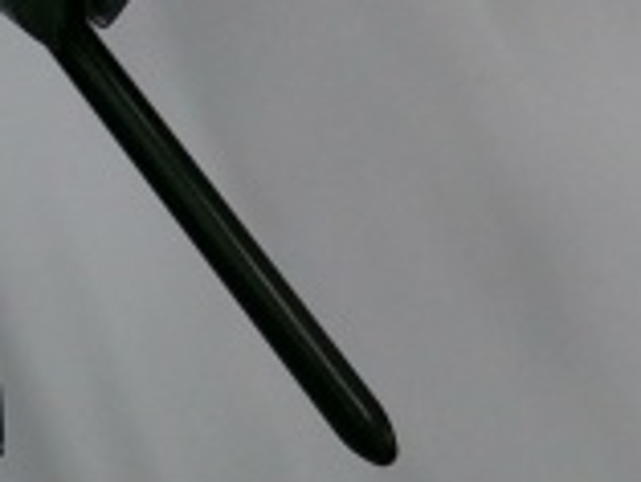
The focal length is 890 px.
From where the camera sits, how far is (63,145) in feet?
0.708

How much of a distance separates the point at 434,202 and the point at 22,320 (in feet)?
0.393

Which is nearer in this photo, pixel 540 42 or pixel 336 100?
pixel 336 100

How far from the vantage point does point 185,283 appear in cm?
21.5

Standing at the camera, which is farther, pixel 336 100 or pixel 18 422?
pixel 336 100

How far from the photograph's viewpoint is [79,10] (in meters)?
0.124

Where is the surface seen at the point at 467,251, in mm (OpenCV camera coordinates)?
(41, 3, 254)

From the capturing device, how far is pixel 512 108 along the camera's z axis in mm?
283

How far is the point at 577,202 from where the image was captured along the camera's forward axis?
279 mm

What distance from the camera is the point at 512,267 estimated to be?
10.18 inches

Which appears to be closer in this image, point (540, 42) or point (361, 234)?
point (361, 234)

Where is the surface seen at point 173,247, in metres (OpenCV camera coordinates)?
(-0.036, 0.002, 0.218)

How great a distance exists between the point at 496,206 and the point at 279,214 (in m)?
0.070

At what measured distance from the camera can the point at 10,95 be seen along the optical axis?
215 millimetres

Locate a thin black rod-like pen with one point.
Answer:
[230, 247]

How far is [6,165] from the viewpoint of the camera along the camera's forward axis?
0.208m

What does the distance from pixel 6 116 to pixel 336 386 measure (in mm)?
132

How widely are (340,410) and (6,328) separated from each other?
10.4cm
